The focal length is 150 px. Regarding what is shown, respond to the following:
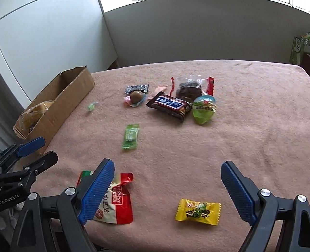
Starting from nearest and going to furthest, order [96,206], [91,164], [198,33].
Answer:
[96,206], [91,164], [198,33]

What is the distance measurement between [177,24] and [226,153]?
0.722 meters

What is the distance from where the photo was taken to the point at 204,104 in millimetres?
226

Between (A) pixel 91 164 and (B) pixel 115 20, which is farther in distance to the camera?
(B) pixel 115 20

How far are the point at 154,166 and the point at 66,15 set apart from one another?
69.0 cm

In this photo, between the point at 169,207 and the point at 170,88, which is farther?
the point at 170,88

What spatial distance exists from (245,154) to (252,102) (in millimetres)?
113

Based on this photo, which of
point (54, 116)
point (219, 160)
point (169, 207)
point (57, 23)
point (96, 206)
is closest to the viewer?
point (96, 206)

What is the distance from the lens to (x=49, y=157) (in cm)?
15.1

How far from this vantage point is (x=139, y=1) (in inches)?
22.20

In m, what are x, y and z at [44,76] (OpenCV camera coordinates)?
(-0.408, -0.172, 0.404)

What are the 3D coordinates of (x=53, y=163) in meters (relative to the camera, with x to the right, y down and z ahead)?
(-0.134, 0.049, 0.156)

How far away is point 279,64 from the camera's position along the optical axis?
0.910 ft

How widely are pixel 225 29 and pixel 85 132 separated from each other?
77.5cm

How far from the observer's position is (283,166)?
139mm

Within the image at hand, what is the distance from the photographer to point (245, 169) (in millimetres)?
157

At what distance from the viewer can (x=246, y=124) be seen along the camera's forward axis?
202 millimetres

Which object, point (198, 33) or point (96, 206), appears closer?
point (96, 206)

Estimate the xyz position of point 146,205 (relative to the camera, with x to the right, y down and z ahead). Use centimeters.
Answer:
(-1.2, 9.8, 16.3)

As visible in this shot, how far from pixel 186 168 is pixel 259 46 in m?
0.831

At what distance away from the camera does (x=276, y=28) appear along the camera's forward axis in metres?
0.451

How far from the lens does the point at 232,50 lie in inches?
25.99

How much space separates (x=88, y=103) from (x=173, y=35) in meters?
0.609
